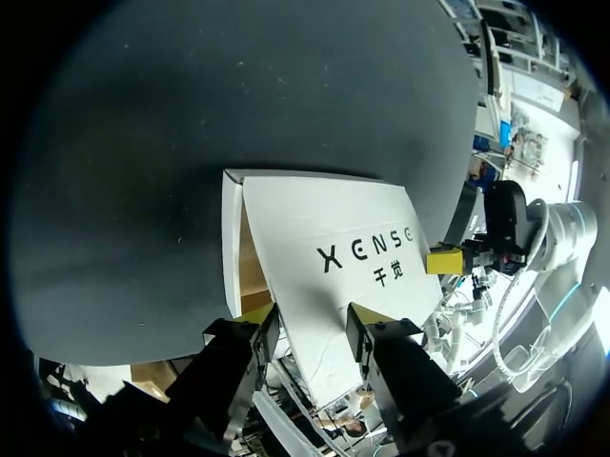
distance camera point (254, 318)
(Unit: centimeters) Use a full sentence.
Point (254, 318) sits 9.4 centimeters from the camera.
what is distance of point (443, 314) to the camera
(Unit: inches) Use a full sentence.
The z-distance from the camera to point (443, 314) is 61.9 inches.
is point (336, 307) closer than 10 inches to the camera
Yes.
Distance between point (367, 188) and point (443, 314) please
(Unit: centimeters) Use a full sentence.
The straight-line distance between point (367, 188) and point (443, 314) is 202.4 centimeters.
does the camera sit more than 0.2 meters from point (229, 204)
No.
